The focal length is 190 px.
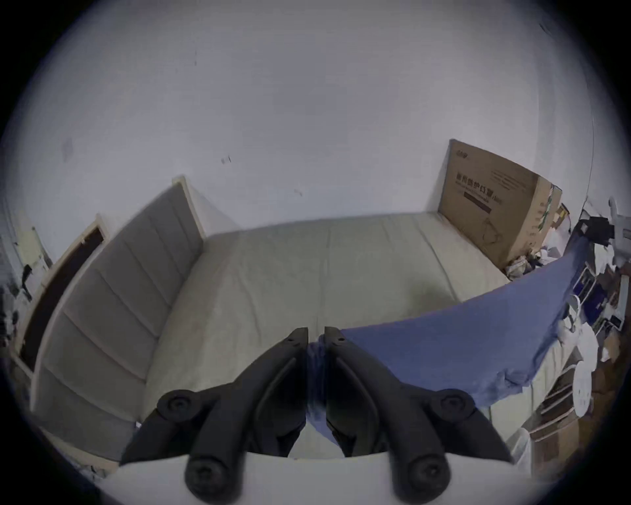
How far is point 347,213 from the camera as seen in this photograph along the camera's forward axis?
3.401 feet

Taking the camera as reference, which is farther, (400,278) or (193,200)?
(193,200)

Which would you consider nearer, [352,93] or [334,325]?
[334,325]

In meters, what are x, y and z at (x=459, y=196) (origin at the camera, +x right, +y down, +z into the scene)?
(0.844, -0.333, 0.855)

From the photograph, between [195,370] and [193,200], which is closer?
[195,370]

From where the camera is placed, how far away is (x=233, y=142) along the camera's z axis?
0.725 metres

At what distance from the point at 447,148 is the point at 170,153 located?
60.79 inches

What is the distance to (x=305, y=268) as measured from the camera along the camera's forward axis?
0.718 m

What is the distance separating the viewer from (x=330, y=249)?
2.632ft

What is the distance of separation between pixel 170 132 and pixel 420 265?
4.320 feet

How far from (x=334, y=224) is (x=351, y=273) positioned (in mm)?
366

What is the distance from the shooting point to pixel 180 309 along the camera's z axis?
1.902 ft

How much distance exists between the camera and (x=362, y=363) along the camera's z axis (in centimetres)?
7.1

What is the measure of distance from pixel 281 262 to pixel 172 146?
2.697 feet

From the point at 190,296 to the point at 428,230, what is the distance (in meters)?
1.174

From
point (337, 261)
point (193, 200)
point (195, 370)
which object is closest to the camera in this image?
point (195, 370)

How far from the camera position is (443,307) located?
52.1 centimetres

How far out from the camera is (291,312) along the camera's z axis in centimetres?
56.4

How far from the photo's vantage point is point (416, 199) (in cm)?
102.3

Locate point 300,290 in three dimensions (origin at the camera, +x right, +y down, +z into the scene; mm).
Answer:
(-53, 127, 633)

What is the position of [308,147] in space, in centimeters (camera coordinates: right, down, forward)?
(-3.3, -50.3, 79.5)

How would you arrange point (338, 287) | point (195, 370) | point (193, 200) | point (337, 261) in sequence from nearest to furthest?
1. point (195, 370)
2. point (338, 287)
3. point (337, 261)
4. point (193, 200)

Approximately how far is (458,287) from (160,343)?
111.4 cm
